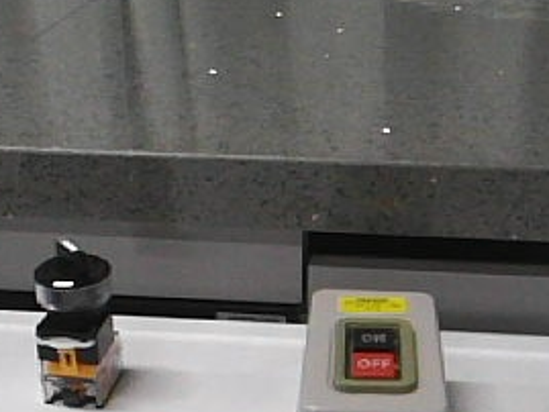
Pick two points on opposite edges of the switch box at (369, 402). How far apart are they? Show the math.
Physical size ~ 5.6 cm
Endpoints: (300, 399), (447, 406)
Size in pixels = sqrt((447 - 300)**2 + (406 - 399)**2) = 147 px
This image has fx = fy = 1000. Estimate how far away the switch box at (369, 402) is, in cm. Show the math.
Depth = focal length * physical size / size in pixels = 1000 * 5.6 / 147 = 38.1 cm
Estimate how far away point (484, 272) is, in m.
0.53
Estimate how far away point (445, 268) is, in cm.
52.9
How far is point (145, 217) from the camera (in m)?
0.52
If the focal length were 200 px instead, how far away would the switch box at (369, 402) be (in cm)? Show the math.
Depth = focal length * physical size / size in pixels = 200 * 5.6 / 147 = 7.6 cm
